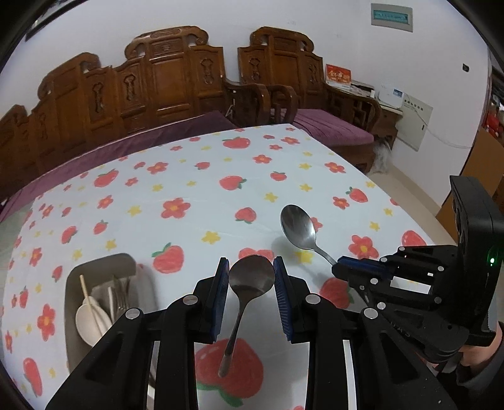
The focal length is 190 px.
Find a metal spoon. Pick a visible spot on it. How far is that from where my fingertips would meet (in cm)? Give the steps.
Where the fingertips would meet: at (251, 265), depth ≈ 13.1 cm
Metal spoon: at (298, 226), depth ≈ 19.5 cm
Ahead = object depth − fingertip depth = 19.5 − 13.1 = 6.4 cm
Right of the fingertips ≈ 4.8 cm
Down from the fingertips ≈ -2.2 cm
Total distance = √(ahead² + right² + down²) = √(6.4² + 4.8² + (-2.2)²) = 8.3 cm
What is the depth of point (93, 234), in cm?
27.8
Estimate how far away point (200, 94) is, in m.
0.992
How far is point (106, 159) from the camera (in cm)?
72.0
